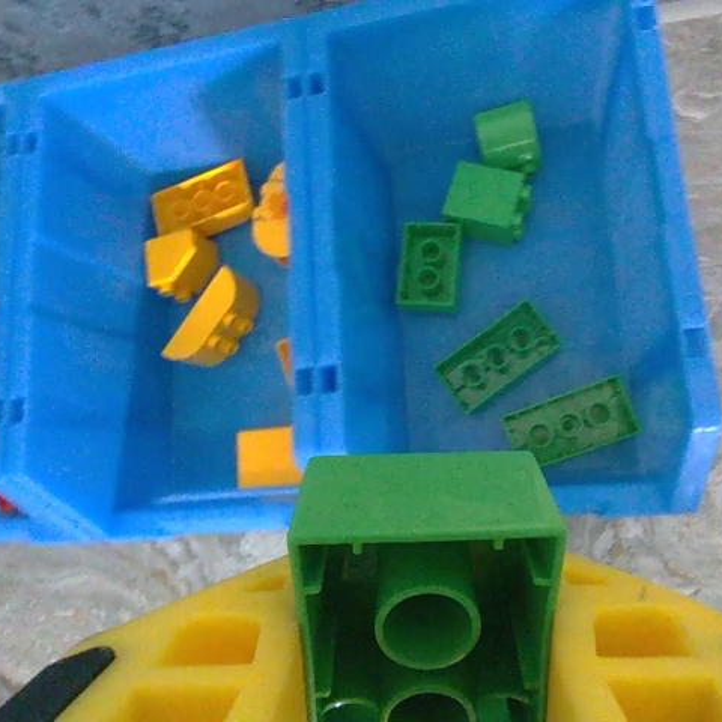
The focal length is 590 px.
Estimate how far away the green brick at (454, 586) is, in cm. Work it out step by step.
Actual size ~ 3.1 cm
Edge pixels: (294, 586), (558, 586)
Size in the image = 558 - 294 = 264 px
Depth = focal length * actual size / size in the image = 590 * 3.1 / 264 = 6.9 cm
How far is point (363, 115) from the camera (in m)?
0.31
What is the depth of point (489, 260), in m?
0.34
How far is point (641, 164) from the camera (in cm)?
24.6
